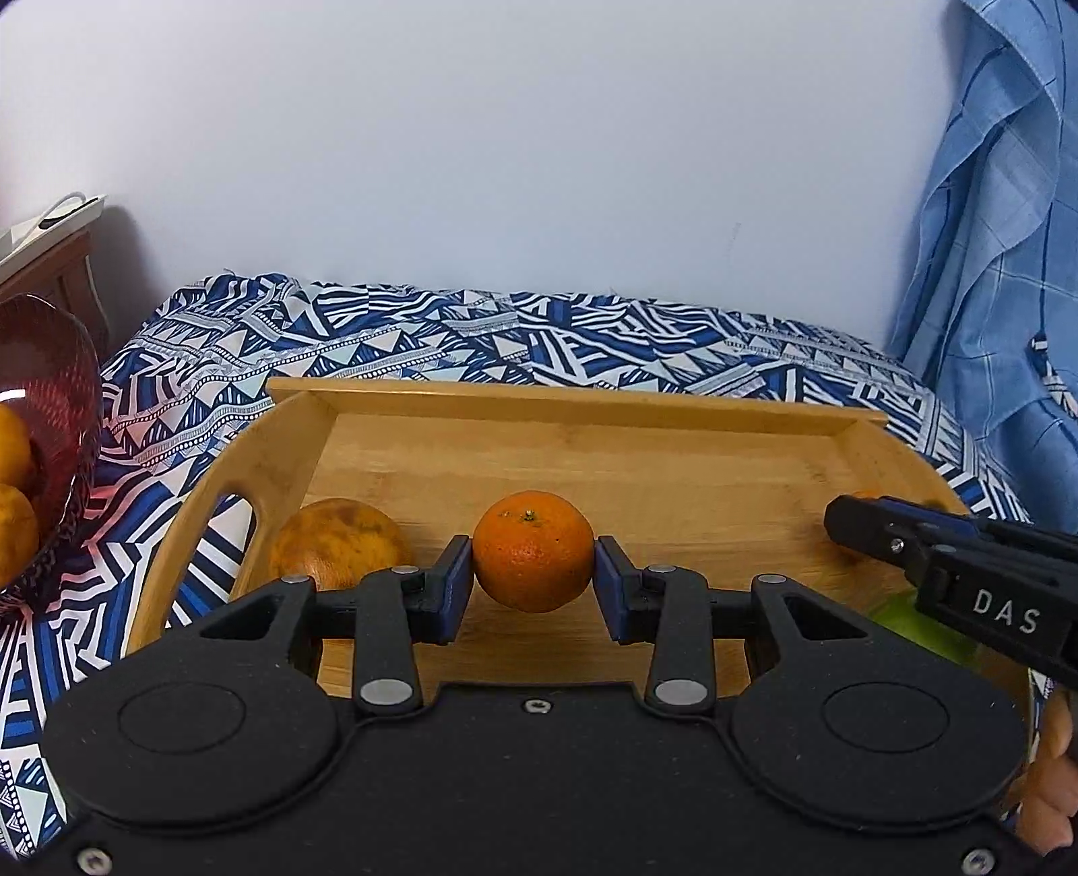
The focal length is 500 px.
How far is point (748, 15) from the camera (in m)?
0.32
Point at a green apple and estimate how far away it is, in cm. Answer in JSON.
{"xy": [896, 612], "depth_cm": 13.4}
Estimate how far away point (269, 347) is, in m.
0.35
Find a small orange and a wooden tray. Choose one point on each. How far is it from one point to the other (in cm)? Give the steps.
Small orange: pixel (533, 546), depth ≈ 13.7 cm
Wooden tray: pixel (720, 488), depth ≈ 23.9 cm
Gap in the image plane ≈ 9.3 cm
Depth gap = 23.9 - 13.7 = 10.2 cm
Distance = sqrt(gap in the image plane^2 + depth gap^2) = sqrt(9.3^2 + 10.2^2) = 13.8 cm
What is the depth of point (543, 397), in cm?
26.2
